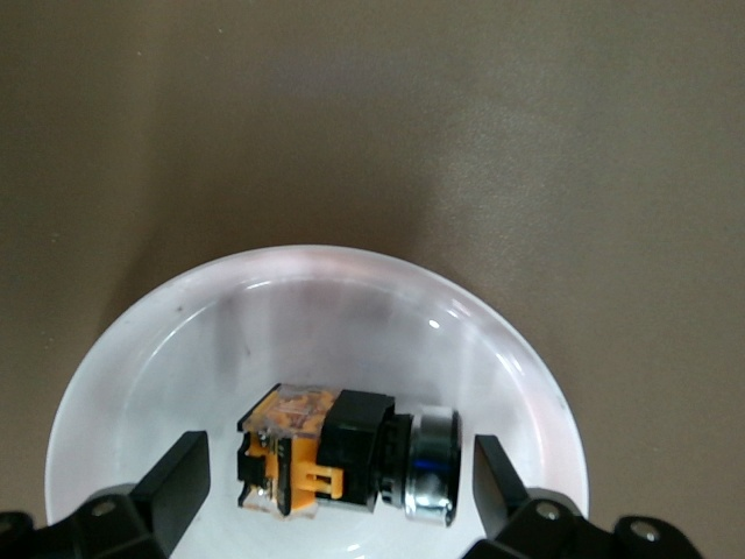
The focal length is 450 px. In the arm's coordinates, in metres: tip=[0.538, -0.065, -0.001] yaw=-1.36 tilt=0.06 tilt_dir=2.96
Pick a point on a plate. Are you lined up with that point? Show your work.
Plate: at (338, 317)
Where the gripper would land: (345, 445)
Gap right in the picture ≈ -0.002 m
Gap up in the picture ≈ 0.047 m
Picture right, in the arm's axes = (cos(yaw), sin(yaw)) = (cos(-1.36), sin(-1.36)) = (0.209, -0.978)
Picture up, in the arm's axes = (-sin(yaw), cos(yaw)) = (0.978, 0.209)
Move = gap right * picture right + gap up * picture up = -0.002 * (0.209, -0.978) + 0.047 * (0.978, 0.209) = (0.046, 0.012) m
Goal = tip + move = (0.538, -0.065) + (0.046, 0.012) = (0.584, -0.053) m
Length of the move = sqrt(0.046^2 + 0.012^2) = 0.048 m
Lined up (within 0.02 m)? 0.048 >= 0.02, so no
